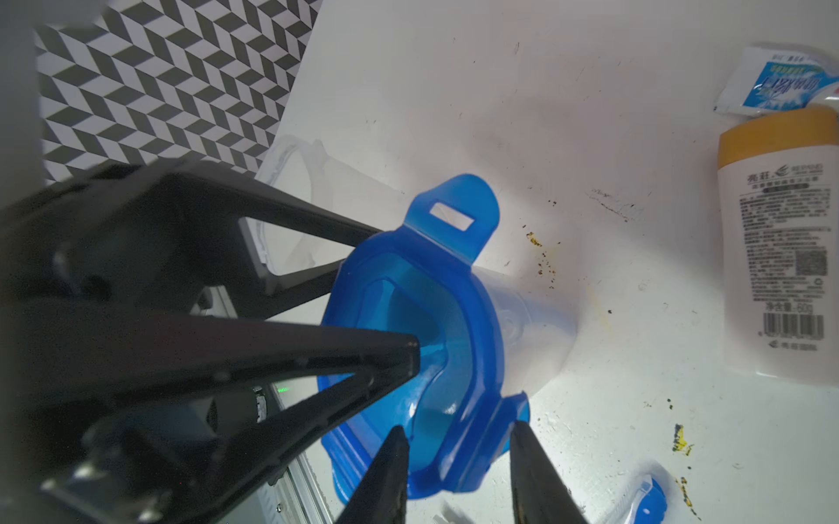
Sighting down the gripper, is the blue lid at pixel [461, 405] within 1in of that line? Yes or no?
yes
Let me know the depth of the blue lid at pixel [461, 405]. (in inches)
around 3.6in
